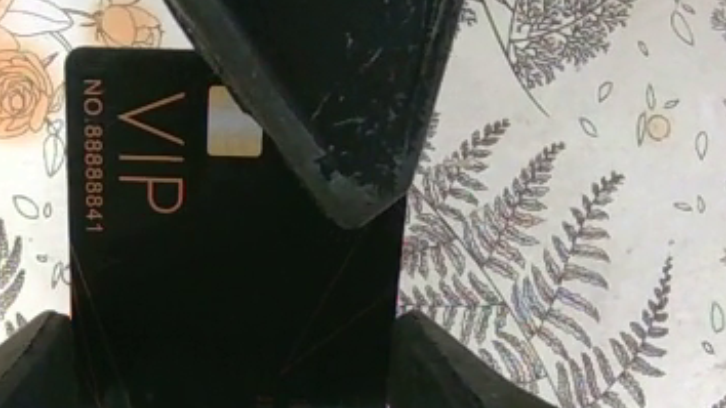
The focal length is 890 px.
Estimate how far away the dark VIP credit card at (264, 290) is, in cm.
14.9
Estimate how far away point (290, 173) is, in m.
0.144
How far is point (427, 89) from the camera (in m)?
0.120
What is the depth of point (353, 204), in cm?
12.4
